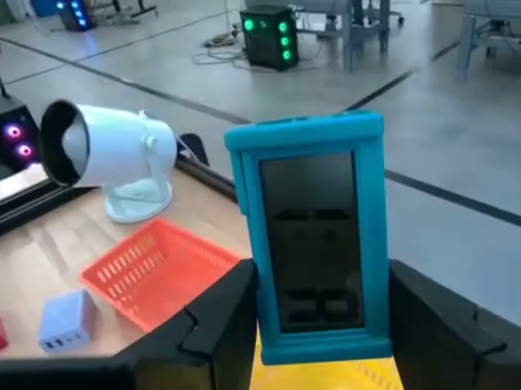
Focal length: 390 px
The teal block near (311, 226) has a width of 3 centimetres.
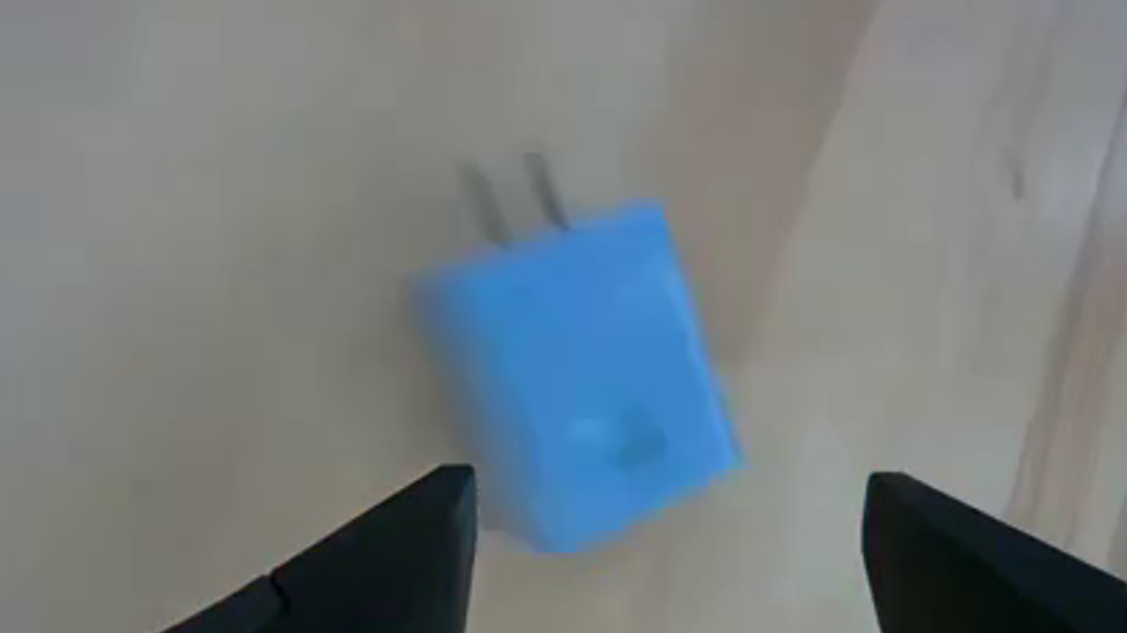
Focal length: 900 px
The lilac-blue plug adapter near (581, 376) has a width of 5 centimetres.
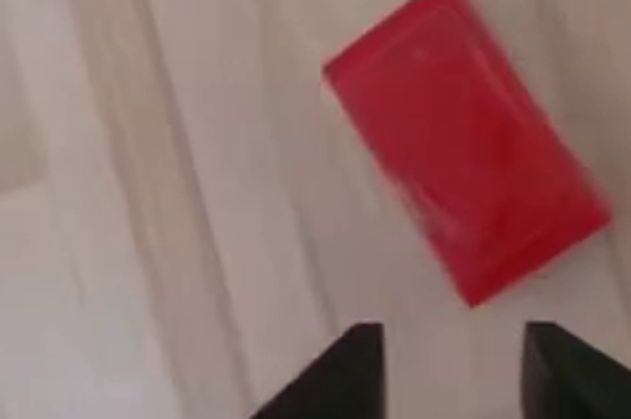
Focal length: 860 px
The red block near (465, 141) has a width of 3 centimetres.
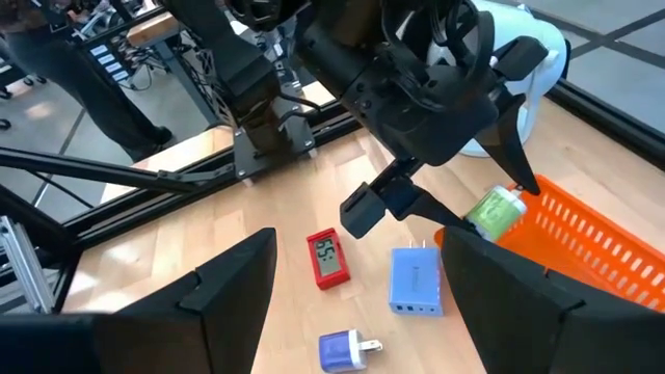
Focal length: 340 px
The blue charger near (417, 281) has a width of 4 centimetres.
